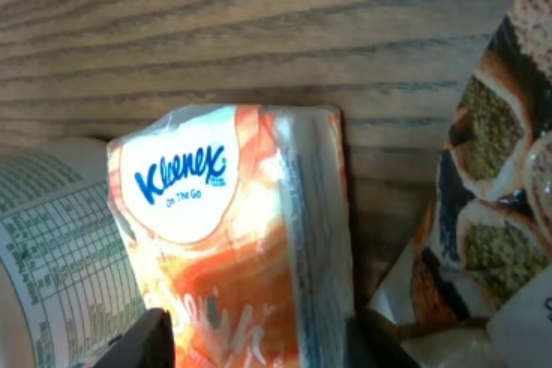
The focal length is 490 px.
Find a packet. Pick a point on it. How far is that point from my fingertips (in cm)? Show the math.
Where the fingertips would meet: at (270, 336), depth ≈ 9.5 cm
Packet: at (227, 182), depth ≈ 9.5 cm
Ahead = object depth − fingertip depth = 9.5 − 9.5 = 0.0 cm
Right of the fingertips ≈ -0.8 cm
Down from the fingertips ≈ -3.0 cm
Distance = √(ahead² + right² + down²) = √(0.0² + (-0.8)² + (-3.0)²) = 3.1 cm
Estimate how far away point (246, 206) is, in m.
0.094
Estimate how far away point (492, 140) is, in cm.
7.0
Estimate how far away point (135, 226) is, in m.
0.111
